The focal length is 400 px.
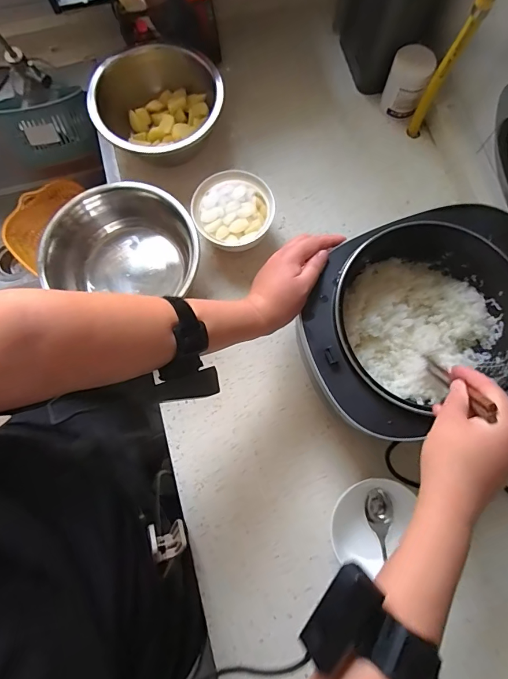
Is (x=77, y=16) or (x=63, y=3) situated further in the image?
(x=77, y=16)

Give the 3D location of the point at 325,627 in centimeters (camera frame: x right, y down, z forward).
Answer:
(5.3, 21.1, 30.5)

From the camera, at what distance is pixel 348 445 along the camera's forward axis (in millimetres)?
615

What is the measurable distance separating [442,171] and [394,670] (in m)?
0.71

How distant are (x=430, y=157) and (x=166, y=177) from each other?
1.577 ft

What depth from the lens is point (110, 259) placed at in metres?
0.69

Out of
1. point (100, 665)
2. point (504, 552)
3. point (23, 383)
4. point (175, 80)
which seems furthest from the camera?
point (175, 80)

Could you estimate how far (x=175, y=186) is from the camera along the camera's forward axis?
0.71 m

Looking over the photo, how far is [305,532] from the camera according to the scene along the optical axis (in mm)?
593

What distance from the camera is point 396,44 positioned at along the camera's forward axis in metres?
0.62

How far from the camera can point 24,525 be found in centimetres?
26.9

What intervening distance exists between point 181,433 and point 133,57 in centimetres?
62.3

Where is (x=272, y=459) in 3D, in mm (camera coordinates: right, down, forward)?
(29, 180, 616)

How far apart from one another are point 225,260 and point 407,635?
53.3 centimetres

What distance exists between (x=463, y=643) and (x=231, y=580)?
332 millimetres

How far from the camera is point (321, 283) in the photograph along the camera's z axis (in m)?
0.50

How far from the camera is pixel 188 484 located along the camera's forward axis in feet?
2.00

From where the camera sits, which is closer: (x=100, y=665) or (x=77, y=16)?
(x=100, y=665)

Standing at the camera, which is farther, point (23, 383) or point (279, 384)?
point (279, 384)

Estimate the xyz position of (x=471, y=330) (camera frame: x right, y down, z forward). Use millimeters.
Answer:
(300, -13, 537)

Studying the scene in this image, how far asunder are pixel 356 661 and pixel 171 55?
829mm

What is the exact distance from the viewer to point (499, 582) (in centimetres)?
57.8

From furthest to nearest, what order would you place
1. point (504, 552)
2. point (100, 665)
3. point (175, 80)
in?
point (175, 80) → point (504, 552) → point (100, 665)
